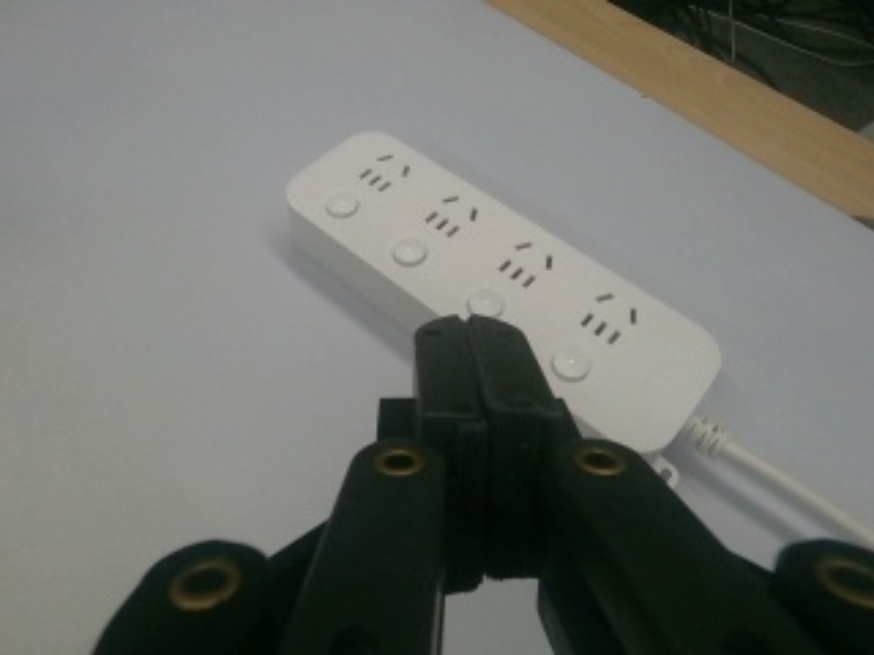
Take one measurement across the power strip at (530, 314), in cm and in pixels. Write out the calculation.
Actual span ≈ 19.8 cm
Edge pixels: (301, 172), (689, 412)
Span in pixels = √((689 - 301)² + (412 - 172)²) = 456 px
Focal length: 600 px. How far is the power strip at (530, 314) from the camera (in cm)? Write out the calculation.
Distance = focal length × actual span / span in pixels = 600 × 19.8 / 456 = 26.1 cm
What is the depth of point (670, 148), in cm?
34.2
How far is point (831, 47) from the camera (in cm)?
158.1
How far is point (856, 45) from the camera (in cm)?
158.6
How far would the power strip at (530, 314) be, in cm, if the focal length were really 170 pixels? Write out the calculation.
Distance = focal length × actual span / span in pixels = 170 × 19.8 / 456 = 7.4 cm
